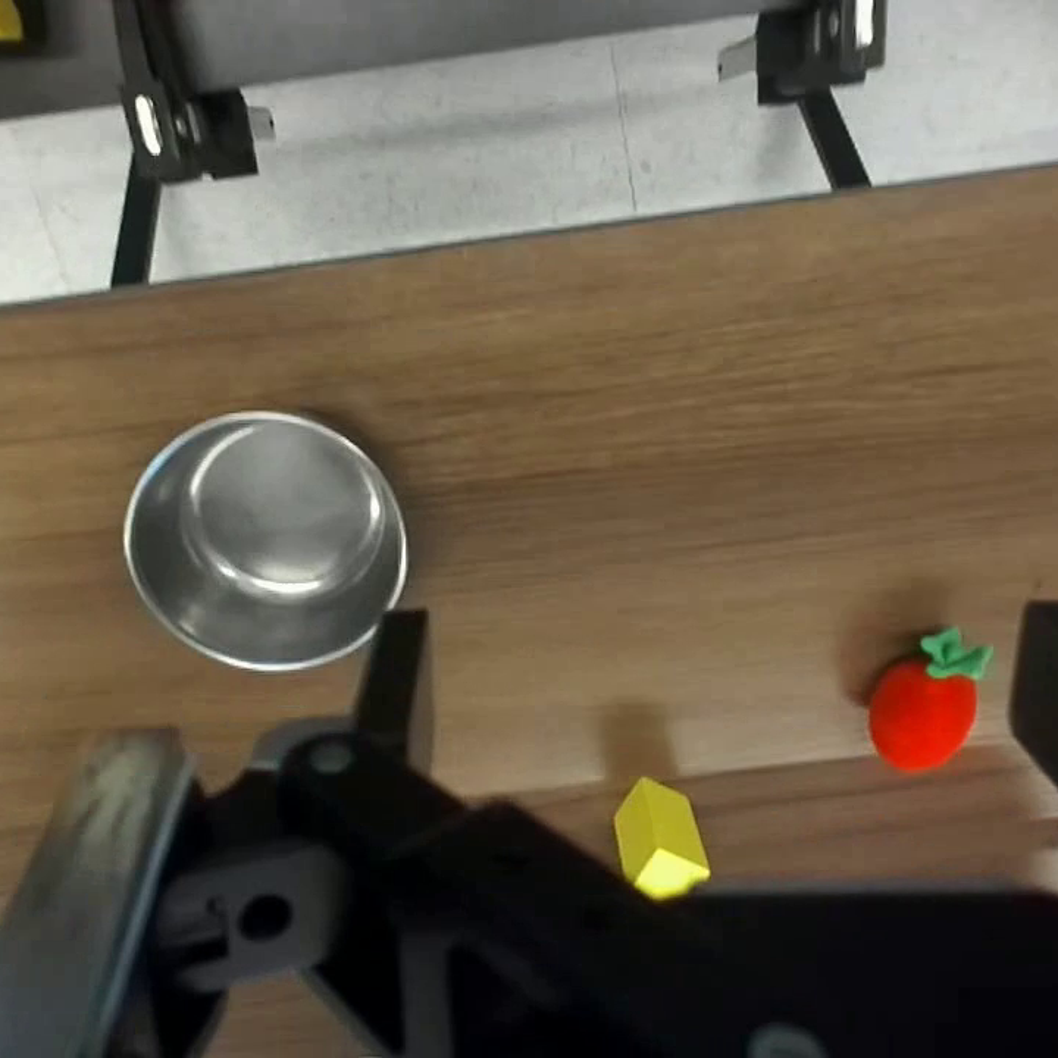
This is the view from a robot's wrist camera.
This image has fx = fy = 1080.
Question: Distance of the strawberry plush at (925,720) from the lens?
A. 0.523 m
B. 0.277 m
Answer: A

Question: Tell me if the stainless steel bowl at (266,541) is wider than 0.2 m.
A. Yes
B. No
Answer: B

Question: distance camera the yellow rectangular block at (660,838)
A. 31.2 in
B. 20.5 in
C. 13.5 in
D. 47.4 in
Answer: B

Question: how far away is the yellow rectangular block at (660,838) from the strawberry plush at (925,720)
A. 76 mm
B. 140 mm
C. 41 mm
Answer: B

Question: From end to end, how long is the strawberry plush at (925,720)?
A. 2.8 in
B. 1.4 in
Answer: A

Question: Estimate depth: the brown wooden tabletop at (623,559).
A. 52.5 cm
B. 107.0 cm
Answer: A

